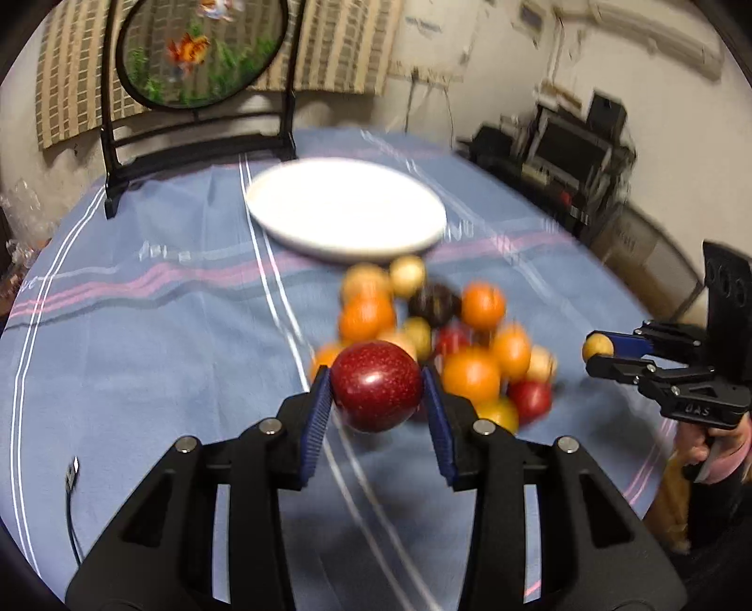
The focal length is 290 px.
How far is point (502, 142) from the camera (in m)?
1.13
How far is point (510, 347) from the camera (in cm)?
18.7
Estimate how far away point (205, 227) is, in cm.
30.0
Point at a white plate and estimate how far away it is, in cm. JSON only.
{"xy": [330, 208], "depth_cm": 36.8}
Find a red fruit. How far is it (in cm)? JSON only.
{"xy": [377, 385], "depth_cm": 10.2}
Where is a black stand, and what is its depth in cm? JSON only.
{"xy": [280, 145], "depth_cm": 46.6}
